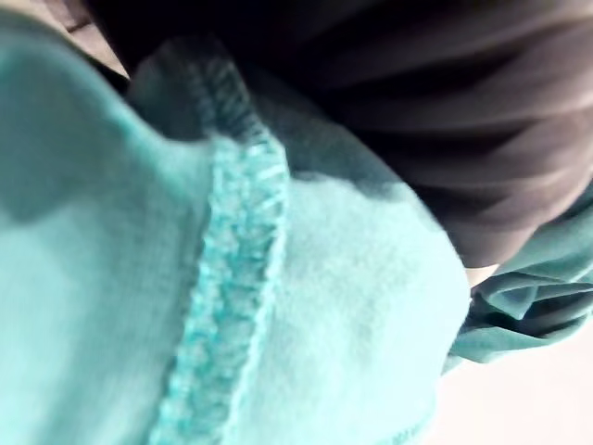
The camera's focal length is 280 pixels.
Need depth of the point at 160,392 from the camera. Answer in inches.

1.5 in.

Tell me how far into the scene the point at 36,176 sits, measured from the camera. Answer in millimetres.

Close to 37 mm.

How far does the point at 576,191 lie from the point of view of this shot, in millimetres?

It's roughly 70 mm from the lens.

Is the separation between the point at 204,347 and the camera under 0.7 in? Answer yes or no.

No

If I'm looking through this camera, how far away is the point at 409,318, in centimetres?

Close to 6.0 cm.

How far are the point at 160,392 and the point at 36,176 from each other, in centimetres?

3.3 cm

